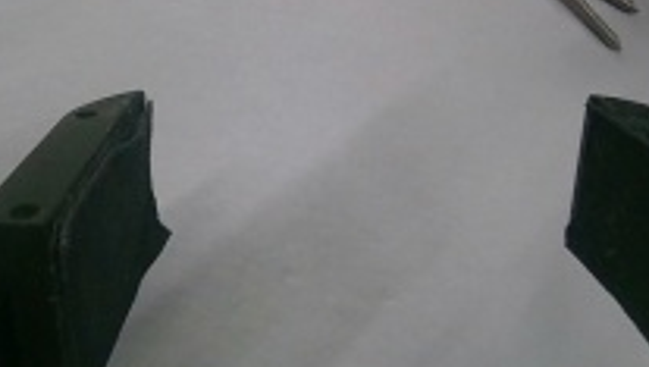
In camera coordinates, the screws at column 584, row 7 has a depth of 165 millimeters.
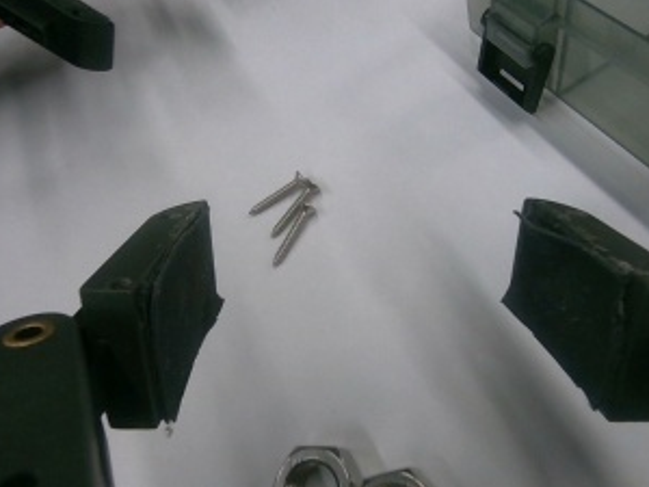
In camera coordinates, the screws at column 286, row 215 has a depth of 169 millimeters.
